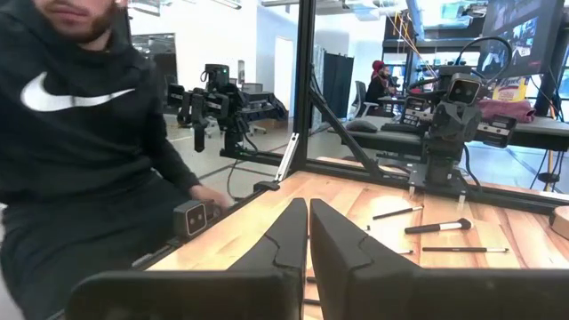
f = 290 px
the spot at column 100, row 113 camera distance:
551 mm
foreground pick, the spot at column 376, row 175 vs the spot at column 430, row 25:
The spot at column 376, row 175
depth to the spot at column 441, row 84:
560 mm
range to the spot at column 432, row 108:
560 mm
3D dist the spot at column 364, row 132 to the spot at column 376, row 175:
403 mm
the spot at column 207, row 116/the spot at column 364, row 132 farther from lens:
The spot at column 364, row 132
